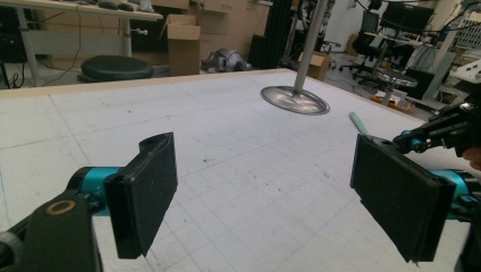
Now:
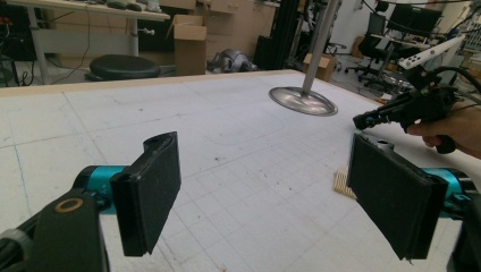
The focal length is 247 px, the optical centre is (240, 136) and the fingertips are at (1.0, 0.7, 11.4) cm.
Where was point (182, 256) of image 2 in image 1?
[166, 262]
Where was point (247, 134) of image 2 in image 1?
[237, 134]
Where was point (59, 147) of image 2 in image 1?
[42, 152]
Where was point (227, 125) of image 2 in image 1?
[217, 125]
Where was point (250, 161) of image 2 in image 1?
[239, 162]
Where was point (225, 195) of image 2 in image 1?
[212, 197]
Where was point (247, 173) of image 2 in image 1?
[236, 175]
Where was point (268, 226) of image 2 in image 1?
[256, 228]
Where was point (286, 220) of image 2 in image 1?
[274, 222]
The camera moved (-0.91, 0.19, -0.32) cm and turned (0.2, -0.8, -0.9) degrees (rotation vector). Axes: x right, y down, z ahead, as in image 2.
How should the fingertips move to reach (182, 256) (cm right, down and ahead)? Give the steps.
Same point in image 1: (166, 262)
Lens distortion: small
Without the rotation = (166, 262) rotated by (-0.2, 0.8, 0.9) degrees = (168, 261)
Parallax in x = 168 - 182 = -14 px
Pixels from centre = 168 - 240 = -72 px
Depth = (focal length * move right - pixels from centre * move ahead) / parallax = (247 * (-0.91) - (-72) * (-0.32)) / (-14) = (-224.77 - 23.04) / (-14) = -247.81 / (-14) = 17.7 cm
Right of the camera = (x - centre x) * depth / focal length = (182 - 240) * 17.7 / 247 = -4.2 cm
Down from the camera = (y - centre y) * depth / focal length = (256 - 136) * 17.7 / 247 = 8.6 cm
Offset = (right, down, depth) - fingertips = (-4.2, 8.6, 17.7) - (1.0, 0.7, 11.4) = (-5.2, 7.9, 6.3) cm
Is that point where the fingertips would close? no
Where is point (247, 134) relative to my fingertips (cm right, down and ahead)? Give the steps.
Same point in image 1: (237, 134)
Lens distortion: small
Without the rotation = (237, 134) rotated by (-0.2, 0.8, 0.9) degrees = (240, 135)
Parallax in x = 240 - 247 = -7 px, too small to triangulate
Estimated depth ~ 35.8 cm
Right of the camera = (x - centre x) * depth / focal length = (247 - 240) * 35.8 / 247 = 1.0 cm
Down from the camera = (y - centre y) * depth / focal length = (134 - 136) * 35.8 / 247 = -0.3 cm
Offset = (right, down, depth) - fingertips = (1.0, -0.3, 35.8) - (1.0, 0.7, 11.4) = (0.0, -1.0, 24.4) cm
Is that point where the fingertips would close? no
